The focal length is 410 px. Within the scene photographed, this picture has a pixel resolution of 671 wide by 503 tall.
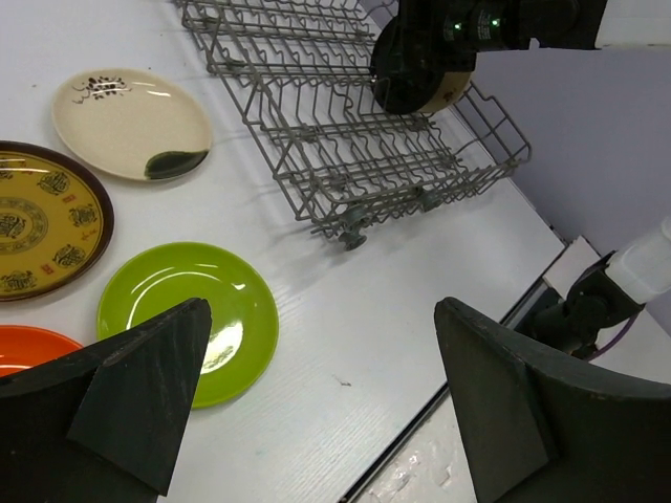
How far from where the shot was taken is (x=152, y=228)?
389 mm

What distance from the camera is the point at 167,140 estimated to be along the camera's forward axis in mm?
439

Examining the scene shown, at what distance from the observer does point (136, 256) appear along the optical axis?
1.160ft

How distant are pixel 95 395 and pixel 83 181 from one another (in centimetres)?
35.4

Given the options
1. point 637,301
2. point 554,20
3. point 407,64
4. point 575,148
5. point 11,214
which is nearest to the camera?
point 11,214

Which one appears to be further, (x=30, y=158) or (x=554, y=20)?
(x=554, y=20)

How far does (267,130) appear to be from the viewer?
0.513 meters

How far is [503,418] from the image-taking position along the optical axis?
0.300ft

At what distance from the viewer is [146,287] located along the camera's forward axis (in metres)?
0.355

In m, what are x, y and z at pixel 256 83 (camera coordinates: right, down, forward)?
(-0.105, -0.223, 0.522)

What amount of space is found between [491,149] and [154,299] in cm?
66.2

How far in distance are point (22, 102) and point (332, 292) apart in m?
0.356

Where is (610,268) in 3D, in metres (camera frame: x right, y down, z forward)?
(0.306, 0.013, 0.457)

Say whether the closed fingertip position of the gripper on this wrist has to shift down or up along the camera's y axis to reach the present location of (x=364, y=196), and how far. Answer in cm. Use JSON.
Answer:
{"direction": "up", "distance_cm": 7.8}

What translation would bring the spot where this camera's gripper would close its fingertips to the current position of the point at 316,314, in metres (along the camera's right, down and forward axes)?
(-0.018, 0.044, 0.279)

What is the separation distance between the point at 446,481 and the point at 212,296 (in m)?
0.292

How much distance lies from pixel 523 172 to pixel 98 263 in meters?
0.733

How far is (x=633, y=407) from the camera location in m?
0.051

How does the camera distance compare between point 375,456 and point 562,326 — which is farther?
point 562,326

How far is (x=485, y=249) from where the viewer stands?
2.021 ft

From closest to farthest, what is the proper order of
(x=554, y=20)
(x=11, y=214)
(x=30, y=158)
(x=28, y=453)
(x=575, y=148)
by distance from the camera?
(x=28, y=453)
(x=11, y=214)
(x=30, y=158)
(x=554, y=20)
(x=575, y=148)

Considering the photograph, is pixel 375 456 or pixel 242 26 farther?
pixel 242 26

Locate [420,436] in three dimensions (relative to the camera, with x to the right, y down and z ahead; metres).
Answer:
(0.084, 0.183, 0.417)

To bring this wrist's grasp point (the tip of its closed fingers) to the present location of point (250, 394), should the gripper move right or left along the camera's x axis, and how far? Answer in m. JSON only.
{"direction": "left", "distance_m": 0.072}

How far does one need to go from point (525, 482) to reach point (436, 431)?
1.239 ft

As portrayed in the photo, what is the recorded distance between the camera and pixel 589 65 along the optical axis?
0.650m

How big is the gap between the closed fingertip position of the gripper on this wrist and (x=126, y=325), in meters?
0.250
